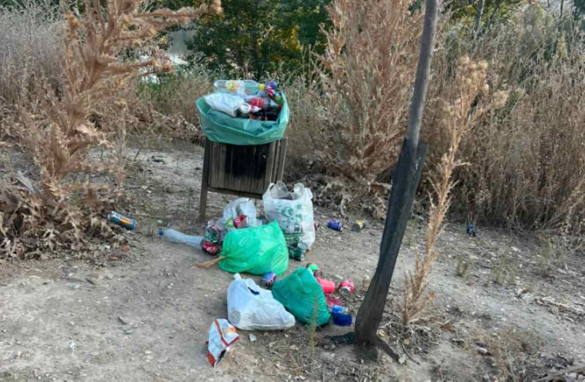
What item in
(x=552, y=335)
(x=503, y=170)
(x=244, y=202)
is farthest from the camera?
(x=503, y=170)

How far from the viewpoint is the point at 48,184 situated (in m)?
3.61

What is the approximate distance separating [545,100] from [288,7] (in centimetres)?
889

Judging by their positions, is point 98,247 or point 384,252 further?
point 98,247

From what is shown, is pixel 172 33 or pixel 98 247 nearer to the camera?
pixel 98 247

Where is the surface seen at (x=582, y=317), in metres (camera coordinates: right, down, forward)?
(2.03, 0.89, 3.89)

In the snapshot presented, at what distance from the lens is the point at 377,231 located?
16.9 ft

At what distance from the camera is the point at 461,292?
13.3 feet

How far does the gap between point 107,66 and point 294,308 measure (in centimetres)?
194

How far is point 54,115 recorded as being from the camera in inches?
145

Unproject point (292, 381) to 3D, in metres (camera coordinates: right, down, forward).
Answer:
(0.00, 0.96, 2.81)

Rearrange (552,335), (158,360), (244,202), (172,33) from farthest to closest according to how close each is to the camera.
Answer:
(172,33), (244,202), (552,335), (158,360)

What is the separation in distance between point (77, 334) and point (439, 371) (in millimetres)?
1933

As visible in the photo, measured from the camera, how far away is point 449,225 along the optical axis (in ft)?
18.2

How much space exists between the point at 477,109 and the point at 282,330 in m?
1.73

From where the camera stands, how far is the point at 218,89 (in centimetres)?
473

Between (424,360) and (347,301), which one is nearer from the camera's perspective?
(424,360)

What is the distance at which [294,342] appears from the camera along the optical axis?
3135 millimetres

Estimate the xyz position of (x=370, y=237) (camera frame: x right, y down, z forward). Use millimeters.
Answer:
(699, 414, 4980)

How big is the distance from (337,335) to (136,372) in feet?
3.74

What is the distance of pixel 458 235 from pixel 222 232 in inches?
94.2

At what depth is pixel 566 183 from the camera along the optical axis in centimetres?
559

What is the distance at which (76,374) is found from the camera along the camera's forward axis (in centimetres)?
260
